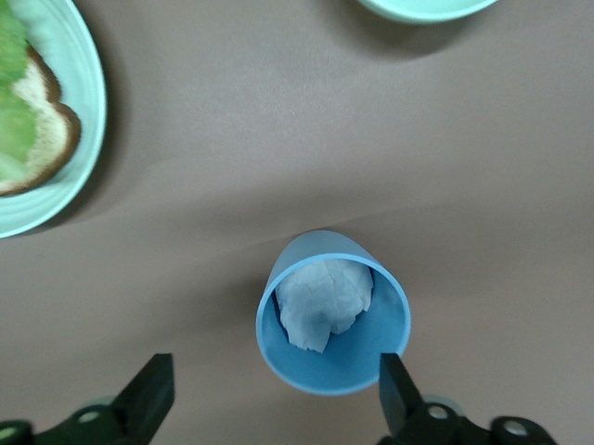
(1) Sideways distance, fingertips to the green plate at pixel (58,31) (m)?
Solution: Left: 0.146 metres
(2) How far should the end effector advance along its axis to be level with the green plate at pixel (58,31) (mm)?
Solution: 84 millimetres
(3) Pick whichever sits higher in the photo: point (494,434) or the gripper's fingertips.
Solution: The gripper's fingertips
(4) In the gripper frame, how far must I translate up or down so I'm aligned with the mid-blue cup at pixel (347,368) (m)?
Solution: Down: 0.022 metres
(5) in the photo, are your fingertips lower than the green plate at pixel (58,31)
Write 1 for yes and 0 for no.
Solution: 1
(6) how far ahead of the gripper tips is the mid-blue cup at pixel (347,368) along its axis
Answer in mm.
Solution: 38 millimetres
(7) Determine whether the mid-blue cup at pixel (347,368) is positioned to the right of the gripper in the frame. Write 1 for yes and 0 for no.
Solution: 1
